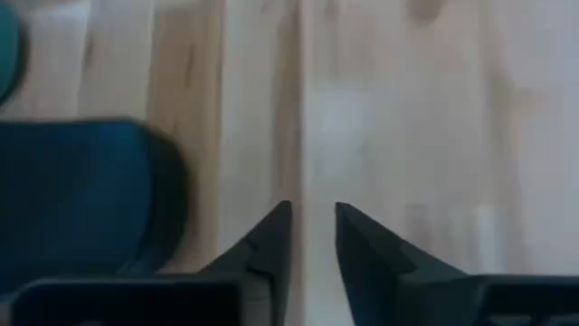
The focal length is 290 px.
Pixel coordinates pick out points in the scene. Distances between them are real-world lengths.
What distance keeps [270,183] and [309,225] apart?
30 mm

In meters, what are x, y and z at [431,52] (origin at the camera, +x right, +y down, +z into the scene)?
(0.073, -0.059, 0.152)

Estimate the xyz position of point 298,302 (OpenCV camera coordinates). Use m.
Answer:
(0.003, 0.066, 0.141)

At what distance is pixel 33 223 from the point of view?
13.7cm

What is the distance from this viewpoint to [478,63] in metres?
0.148

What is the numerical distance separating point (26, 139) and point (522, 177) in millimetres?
242

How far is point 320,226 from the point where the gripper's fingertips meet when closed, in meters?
0.038

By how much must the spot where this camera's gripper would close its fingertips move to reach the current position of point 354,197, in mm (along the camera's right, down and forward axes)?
(21, -3, 36)

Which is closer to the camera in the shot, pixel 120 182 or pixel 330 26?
pixel 120 182

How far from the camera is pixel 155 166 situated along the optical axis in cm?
13.7

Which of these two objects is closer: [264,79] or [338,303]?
[338,303]

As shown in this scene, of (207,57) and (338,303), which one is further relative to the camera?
(207,57)

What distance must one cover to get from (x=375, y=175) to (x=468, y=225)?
0.048 m

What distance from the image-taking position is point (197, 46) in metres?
0.170

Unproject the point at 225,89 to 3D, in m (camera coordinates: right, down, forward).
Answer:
(-0.037, -0.042, 0.163)

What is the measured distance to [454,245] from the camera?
137 mm

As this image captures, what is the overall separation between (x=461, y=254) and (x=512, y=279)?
0.117m

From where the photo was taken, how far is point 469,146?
0.469 feet

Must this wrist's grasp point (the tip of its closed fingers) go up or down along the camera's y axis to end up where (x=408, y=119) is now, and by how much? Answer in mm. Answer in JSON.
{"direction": "up", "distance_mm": 43}

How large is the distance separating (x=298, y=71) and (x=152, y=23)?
0.096m

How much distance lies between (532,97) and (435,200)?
70mm

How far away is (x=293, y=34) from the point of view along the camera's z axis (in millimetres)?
163

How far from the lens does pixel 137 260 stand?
0.132 meters

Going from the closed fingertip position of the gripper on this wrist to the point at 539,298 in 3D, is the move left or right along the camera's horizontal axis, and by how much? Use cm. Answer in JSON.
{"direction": "right", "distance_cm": 2.1}

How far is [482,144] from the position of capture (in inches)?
5.60
